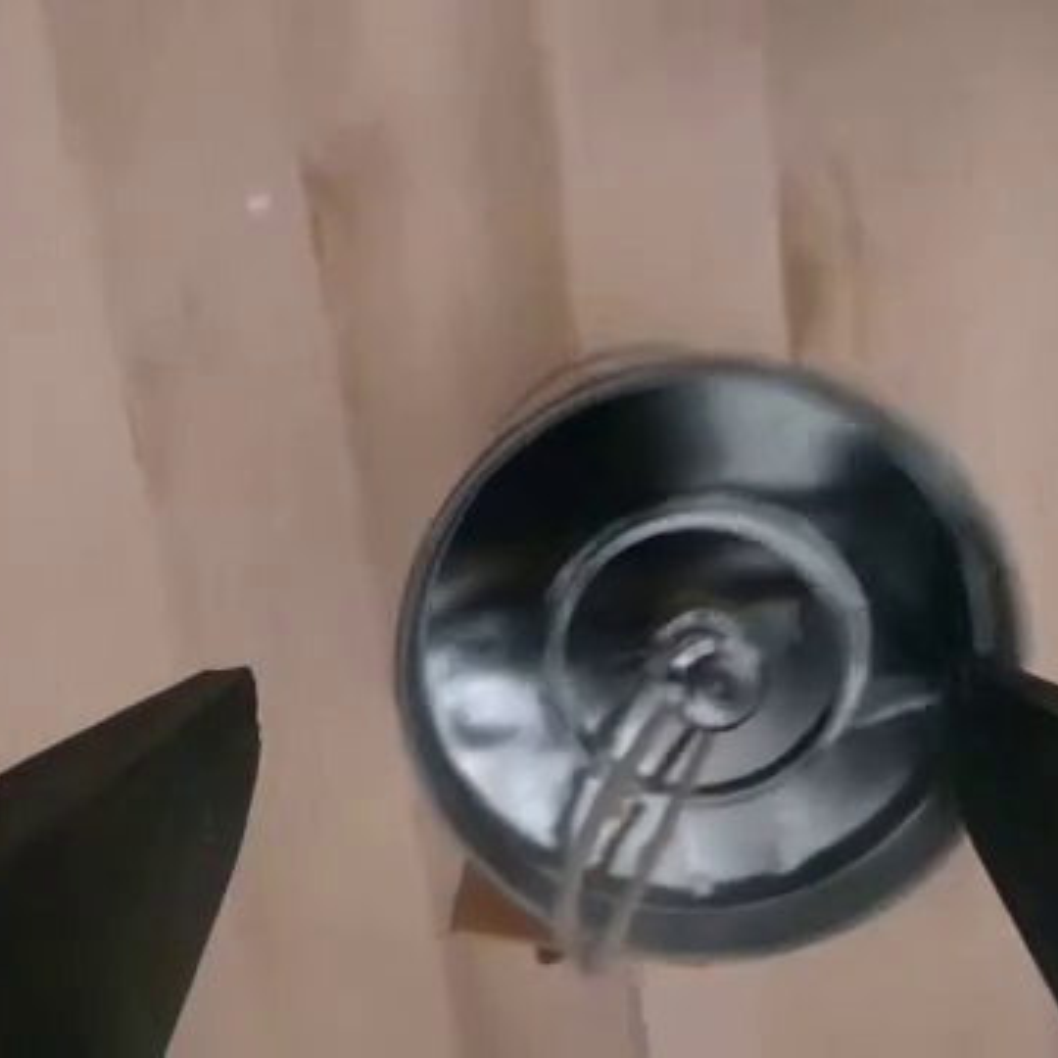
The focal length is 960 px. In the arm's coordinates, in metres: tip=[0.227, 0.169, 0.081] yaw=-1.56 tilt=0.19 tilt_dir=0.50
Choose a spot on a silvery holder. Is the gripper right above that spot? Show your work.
Silvery holder: pixel (689, 692)
Where the gripper would land: (610, 671)
Gap right in the image ≈ 0.010 m
Gap up in the image ≈ -0.002 m
Image right, in the arm's axes = (cos(yaw), sin(yaw)) = (cos(-1.56), sin(-1.56)) = (0.011, -1.000)
Image up, in the arm's axes = (-sin(yaw), cos(yaw)) = (1.000, 0.011)
Move = gap right × image right + gap up × image up = 0.010 × (0.011, -1.000) + (-0.002) × (1.000, 0.011) = (-0.002, -0.010) m
New position = tip + move = (0.227, 0.169) + (-0.002, -0.010) = (0.225, 0.159) m
Distance to move = √((-0.002)² + (-0.010)²) = 0.010 m
Lined up (within 0.02 m)? 0.010 < 0.02, so yes
